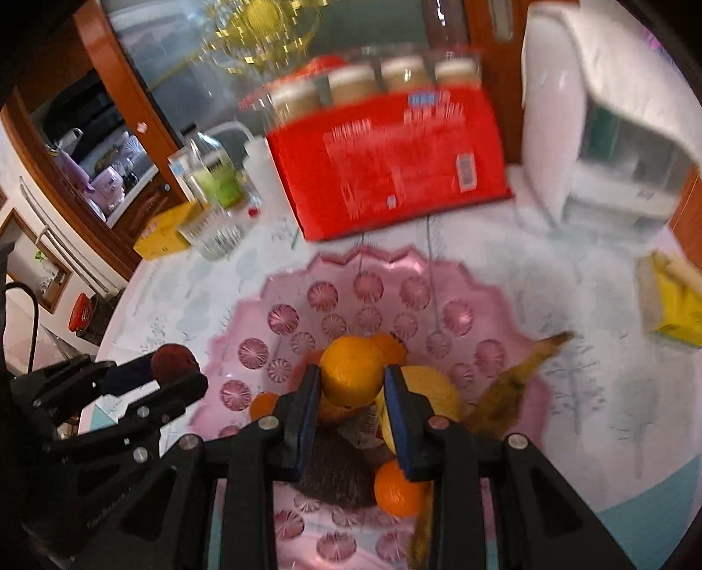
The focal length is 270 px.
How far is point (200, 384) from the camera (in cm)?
13.2
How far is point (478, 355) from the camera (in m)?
0.192
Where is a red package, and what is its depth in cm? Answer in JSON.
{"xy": [381, 161], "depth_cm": 26.5}
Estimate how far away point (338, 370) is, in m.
0.113
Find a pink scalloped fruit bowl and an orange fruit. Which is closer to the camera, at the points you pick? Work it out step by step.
Pink scalloped fruit bowl: pixel (454, 323), depth ≈ 21.0 cm
Orange fruit: pixel (352, 363), depth ≈ 11.4 cm
Compare the depths: 11.4 < 21.0
Closer to the camera: orange fruit
